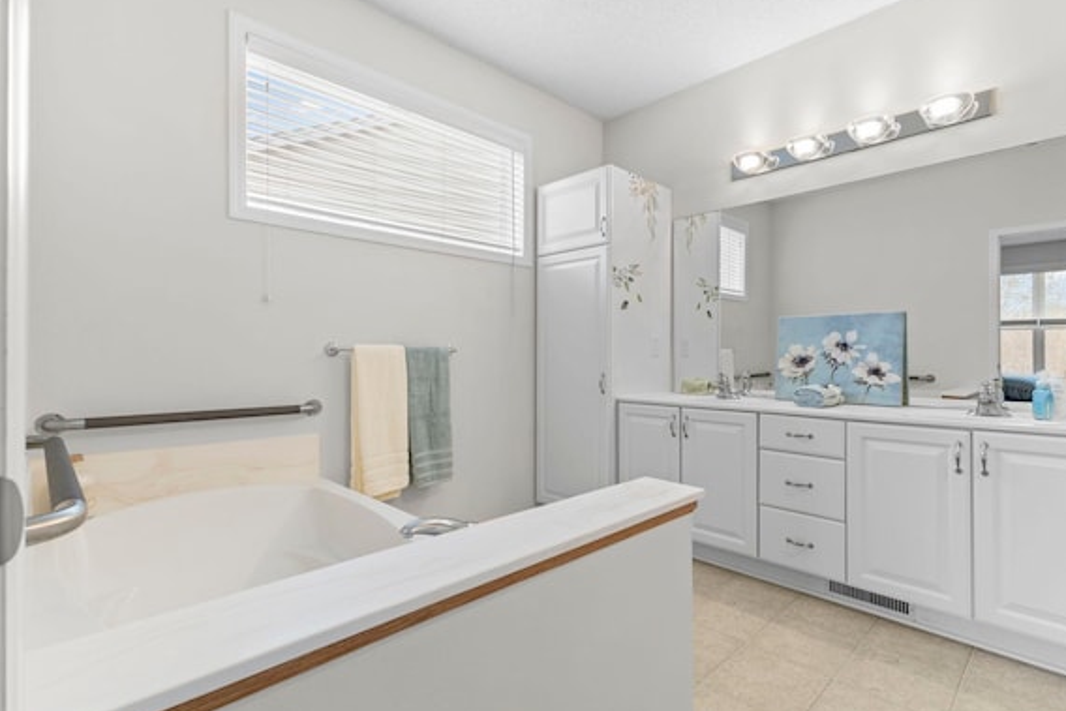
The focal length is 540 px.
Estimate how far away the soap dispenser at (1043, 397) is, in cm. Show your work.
Edges: (1043, 379), (1043, 420)
Physical size ≈ 14.9 cm
Size in pixels = 420 − 379 = 41 px
Depth = focal length × physical size ÷ size in pixels = 540 × 14.9 ÷ 41 = 196.2 cm
